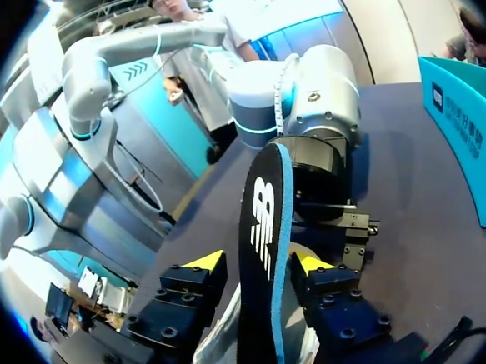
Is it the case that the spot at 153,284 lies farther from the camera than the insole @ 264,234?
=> Yes
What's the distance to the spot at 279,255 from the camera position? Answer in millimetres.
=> Approximately 73 mm.
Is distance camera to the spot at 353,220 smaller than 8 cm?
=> No
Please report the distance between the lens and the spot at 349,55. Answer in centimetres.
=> Approximately 103.9 cm.
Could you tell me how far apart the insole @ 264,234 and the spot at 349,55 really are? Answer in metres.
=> Around 1.763 m, point to point.
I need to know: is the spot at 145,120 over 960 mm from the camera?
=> Yes
